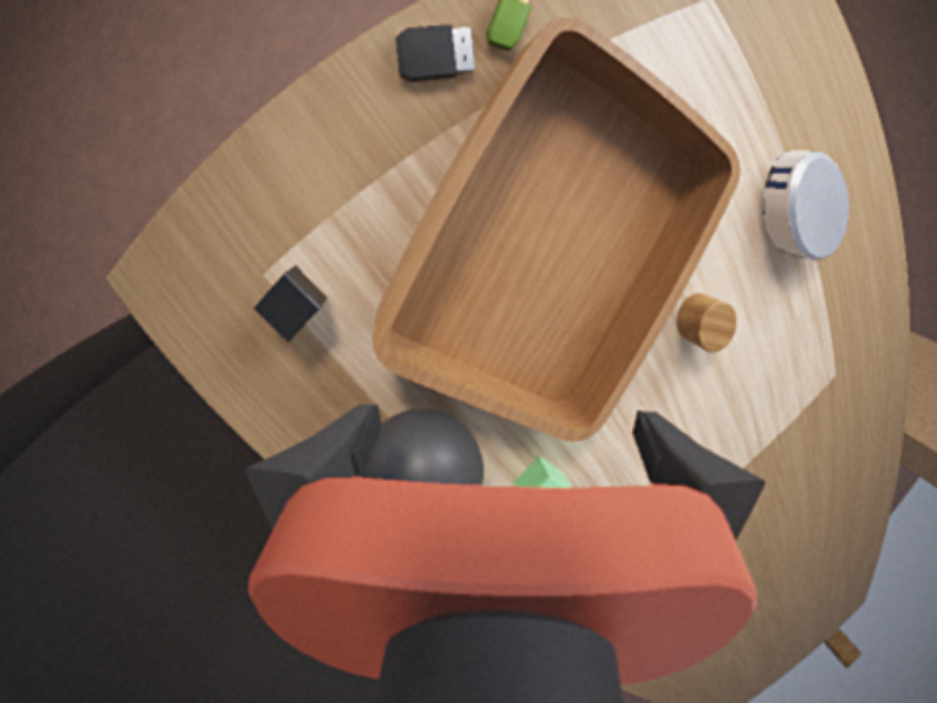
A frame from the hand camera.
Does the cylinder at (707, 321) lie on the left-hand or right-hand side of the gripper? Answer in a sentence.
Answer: The cylinder at (707, 321) lies to the gripper's right.
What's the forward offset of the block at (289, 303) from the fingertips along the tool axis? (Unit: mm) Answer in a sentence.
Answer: The gripper's remaining advance to be level with the block at (289, 303) is 58 mm.
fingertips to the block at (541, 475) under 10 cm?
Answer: No
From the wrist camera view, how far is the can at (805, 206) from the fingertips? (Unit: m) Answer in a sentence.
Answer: The can at (805, 206) is located 0.266 m from the end effector's fingertips.
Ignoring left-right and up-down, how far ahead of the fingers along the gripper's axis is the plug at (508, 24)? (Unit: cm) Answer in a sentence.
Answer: Depth-wise, along the approach, the plug at (508, 24) lies in front of the fingers by 12.0 cm.
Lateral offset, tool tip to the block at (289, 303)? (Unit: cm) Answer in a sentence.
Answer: Relative to the jaws, the side-to-side position of the block at (289, 303) is 11.1 cm left.
